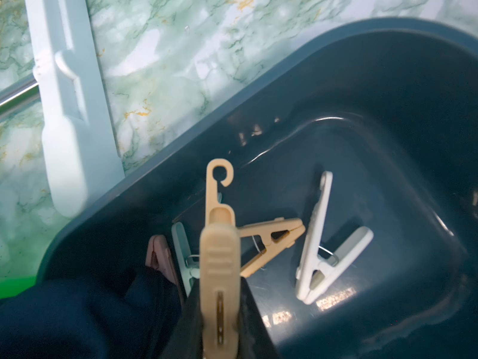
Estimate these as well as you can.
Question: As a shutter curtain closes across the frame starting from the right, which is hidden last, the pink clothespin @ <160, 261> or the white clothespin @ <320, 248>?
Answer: The pink clothespin.

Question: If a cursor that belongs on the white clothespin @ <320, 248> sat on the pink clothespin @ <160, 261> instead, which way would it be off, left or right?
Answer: Left.

